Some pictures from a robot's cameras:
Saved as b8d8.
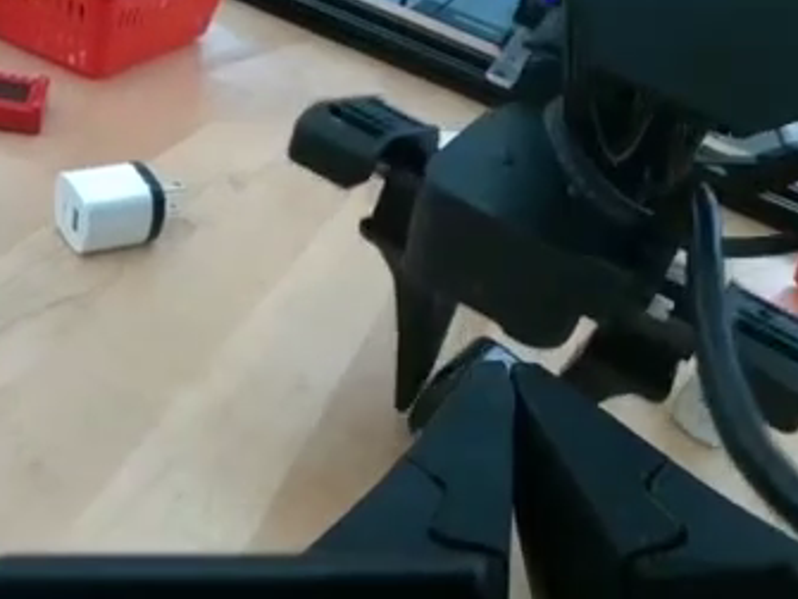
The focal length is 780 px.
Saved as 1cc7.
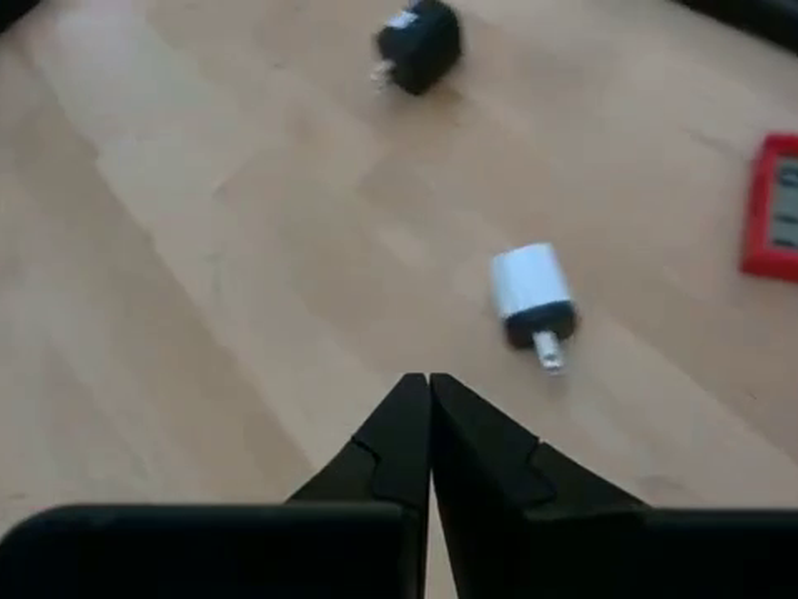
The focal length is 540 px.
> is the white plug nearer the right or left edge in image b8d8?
left
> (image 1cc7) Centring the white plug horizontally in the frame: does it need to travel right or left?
left
